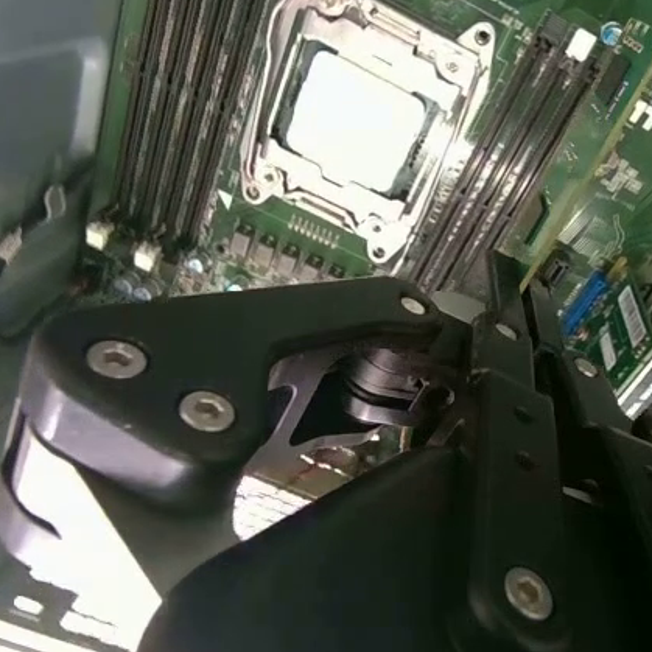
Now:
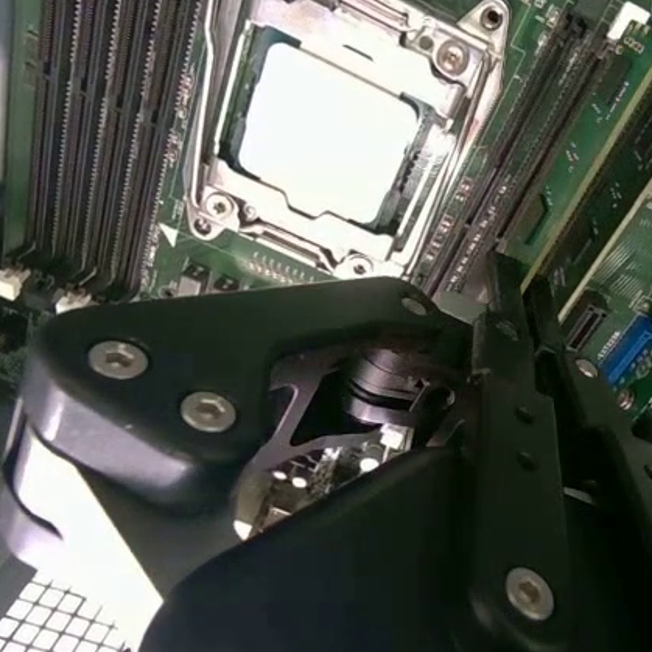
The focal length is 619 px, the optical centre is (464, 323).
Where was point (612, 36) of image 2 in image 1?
[569, 52]
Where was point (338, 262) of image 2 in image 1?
[359, 222]
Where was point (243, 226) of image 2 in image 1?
[286, 193]
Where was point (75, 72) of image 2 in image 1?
[164, 70]
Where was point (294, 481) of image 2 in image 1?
hidden
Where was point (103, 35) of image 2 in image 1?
[187, 42]
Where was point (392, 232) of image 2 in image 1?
[403, 199]
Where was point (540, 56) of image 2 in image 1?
[518, 65]
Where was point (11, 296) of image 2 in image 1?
[100, 245]
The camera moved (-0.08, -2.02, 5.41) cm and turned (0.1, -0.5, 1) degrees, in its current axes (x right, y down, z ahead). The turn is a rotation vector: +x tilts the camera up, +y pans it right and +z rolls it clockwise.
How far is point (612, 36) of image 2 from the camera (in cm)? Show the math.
Same point in image 1: (569, 52)
Lens distortion: small
Corrected for the turn = (569, 52) rotated by (-0.1, 0.5, -1) degrees = (570, 51)
Shift in x = 570 - 612 = -42 px
Pixels from centre = 570 - 464 = 106 px
Depth = (focal length · move right - pixels from centre · move ahead) / shift = (619 · (-0.08) - 106 · 5.41) / (-42) = (-49.52 - 573.46) / (-42) = -622.98 / (-42) = 14.8 cm
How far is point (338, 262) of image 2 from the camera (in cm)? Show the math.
Same point in image 1: (359, 222)
Lens distortion: small
Corrected for the turn = (359, 222) rotated by (-0.1, 0.5, -1) degrees = (363, 225)
Shift in y = 225 - 262 = -37 px
Pixels from centre = 225 - 323 = -98 px
Depth = (focal length · move down - pixels from centre · move ahead) / shift = (619 · (-2.02) - (-98) · 5.41) / (-37) = (-1250.38 - (-530.18)) / (-37) = -720.2 / (-37) = 19.5 cm
